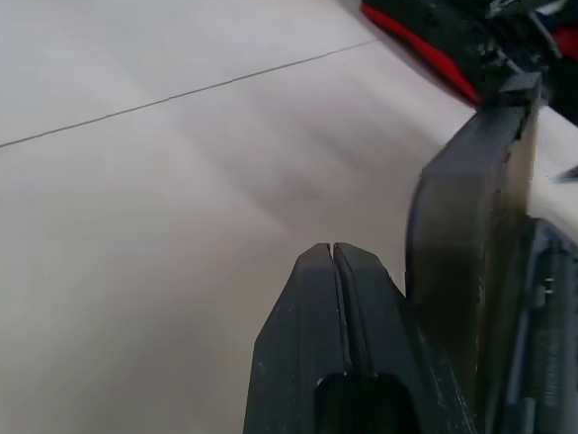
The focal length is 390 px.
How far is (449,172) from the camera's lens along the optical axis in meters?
0.071

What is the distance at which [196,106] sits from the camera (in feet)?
0.610

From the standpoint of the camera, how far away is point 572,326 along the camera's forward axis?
0.162m

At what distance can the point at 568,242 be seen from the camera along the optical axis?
21.9 cm

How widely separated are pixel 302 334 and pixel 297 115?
176 mm

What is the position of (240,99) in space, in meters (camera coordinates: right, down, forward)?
(-0.025, -0.062, 0.206)

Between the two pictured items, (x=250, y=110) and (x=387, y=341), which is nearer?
(x=387, y=341)

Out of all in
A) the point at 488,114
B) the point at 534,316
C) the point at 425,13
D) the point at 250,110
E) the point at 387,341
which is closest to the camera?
the point at 387,341

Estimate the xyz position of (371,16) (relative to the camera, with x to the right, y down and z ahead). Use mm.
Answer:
(89, -217, 422)

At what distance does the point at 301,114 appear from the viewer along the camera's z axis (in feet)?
0.732

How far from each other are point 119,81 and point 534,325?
0.208m

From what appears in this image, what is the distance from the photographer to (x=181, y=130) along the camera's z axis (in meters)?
0.170

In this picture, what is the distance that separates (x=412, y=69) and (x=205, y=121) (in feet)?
0.881

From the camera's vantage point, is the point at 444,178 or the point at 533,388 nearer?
the point at 444,178

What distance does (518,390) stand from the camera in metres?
0.135

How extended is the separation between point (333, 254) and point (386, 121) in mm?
206

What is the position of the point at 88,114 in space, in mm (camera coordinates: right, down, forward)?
(-78, -40, 154)

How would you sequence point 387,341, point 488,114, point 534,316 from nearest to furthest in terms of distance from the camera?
1. point 387,341
2. point 488,114
3. point 534,316

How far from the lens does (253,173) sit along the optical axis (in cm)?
17.1

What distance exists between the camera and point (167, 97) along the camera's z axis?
181 millimetres

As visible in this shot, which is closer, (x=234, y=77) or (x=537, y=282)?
(x=537, y=282)

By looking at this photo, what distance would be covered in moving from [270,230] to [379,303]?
8.8 cm
